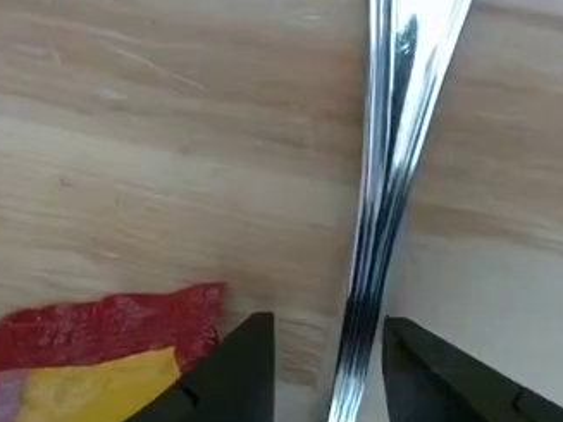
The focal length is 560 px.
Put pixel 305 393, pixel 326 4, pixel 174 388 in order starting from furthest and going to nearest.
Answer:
pixel 305 393, pixel 326 4, pixel 174 388

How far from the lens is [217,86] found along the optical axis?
0.101 m

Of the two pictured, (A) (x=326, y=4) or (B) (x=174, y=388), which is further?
(A) (x=326, y=4)

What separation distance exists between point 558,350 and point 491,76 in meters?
0.056

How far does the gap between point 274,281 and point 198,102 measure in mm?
37

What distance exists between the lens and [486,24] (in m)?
0.095

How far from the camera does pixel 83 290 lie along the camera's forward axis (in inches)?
4.51

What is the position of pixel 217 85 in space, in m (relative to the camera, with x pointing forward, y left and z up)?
(0.101, 0.011, 0.022)

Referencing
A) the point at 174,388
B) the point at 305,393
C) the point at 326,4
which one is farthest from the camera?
the point at 305,393

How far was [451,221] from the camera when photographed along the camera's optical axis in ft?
0.343

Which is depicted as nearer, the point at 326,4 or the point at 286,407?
the point at 326,4

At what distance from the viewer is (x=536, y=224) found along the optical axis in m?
0.103

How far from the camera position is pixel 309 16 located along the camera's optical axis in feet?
0.319

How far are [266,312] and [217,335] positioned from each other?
12 mm

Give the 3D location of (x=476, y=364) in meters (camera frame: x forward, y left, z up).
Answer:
(0.080, -0.028, -0.022)

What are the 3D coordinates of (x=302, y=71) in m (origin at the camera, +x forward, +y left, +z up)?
(0.100, -0.004, 0.024)

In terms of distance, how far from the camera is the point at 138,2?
99 millimetres

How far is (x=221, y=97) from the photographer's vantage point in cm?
10.2

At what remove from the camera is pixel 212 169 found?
0.346 feet

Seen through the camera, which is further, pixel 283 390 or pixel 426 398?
pixel 283 390

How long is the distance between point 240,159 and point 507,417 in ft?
0.206

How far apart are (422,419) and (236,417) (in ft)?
0.102
